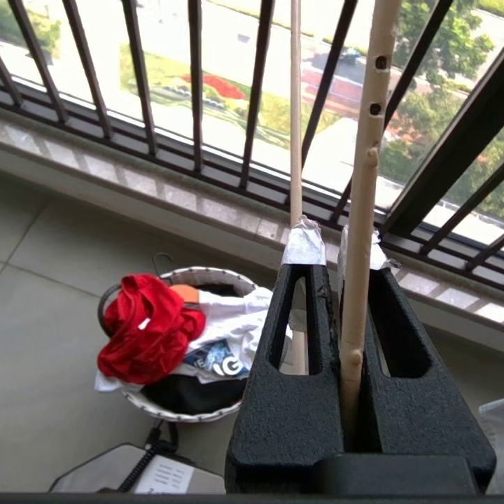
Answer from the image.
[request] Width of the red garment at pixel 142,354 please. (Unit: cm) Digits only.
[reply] 19
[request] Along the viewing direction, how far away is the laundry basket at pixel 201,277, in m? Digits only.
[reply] 1.10
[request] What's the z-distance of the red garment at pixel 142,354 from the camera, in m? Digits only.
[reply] 0.91
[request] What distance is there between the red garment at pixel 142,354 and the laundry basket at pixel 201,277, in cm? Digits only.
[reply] 25
